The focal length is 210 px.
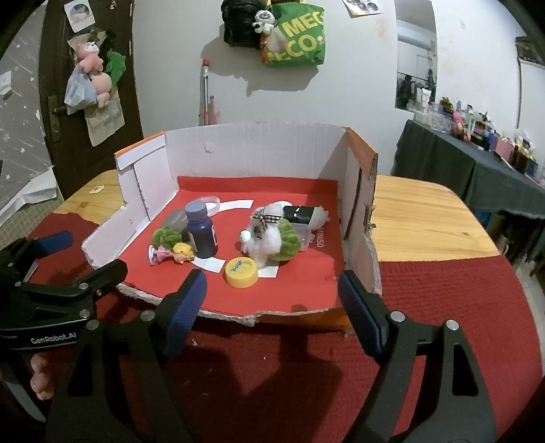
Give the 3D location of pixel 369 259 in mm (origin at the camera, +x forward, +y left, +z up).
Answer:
(141, -72, -31)

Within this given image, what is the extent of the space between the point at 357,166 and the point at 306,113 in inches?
42.60

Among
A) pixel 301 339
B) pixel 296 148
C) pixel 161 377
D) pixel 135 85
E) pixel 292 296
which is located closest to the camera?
pixel 161 377

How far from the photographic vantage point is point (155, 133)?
1325 millimetres

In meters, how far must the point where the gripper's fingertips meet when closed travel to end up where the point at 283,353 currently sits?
0.065

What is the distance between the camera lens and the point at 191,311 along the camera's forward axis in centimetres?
8.5

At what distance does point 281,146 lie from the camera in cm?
27.7

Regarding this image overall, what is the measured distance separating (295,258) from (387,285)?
9.9 cm

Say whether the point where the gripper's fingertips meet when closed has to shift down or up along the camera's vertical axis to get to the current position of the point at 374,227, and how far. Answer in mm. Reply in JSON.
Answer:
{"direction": "up", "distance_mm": 28}

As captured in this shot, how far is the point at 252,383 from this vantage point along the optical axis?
113 millimetres

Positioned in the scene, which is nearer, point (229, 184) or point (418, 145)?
point (229, 184)

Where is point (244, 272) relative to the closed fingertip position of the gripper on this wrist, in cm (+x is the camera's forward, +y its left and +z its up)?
(5.0, 2.5, -1.2)

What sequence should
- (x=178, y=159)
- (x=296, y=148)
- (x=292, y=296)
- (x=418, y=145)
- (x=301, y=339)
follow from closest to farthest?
(x=301, y=339) → (x=292, y=296) → (x=296, y=148) → (x=178, y=159) → (x=418, y=145)

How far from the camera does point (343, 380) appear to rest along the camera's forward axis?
0.110 metres

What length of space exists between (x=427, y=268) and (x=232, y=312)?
0.212 metres

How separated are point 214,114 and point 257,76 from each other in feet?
1.170

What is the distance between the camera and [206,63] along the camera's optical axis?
96.9 cm

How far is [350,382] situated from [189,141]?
349 millimetres

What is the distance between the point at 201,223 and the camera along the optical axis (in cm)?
19.4

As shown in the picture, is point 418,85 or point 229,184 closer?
point 229,184

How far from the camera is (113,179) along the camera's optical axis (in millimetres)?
446

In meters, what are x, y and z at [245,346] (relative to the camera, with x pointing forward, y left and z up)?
(0.139, 0.019, -0.098)

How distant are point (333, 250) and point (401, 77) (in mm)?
1275

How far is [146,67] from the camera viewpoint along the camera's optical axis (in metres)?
1.010

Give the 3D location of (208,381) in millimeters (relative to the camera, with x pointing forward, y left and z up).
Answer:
(112, 45, -118)

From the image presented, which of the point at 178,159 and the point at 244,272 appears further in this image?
the point at 178,159

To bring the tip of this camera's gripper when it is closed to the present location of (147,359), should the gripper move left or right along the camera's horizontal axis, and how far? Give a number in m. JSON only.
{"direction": "left", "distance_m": 0.039}
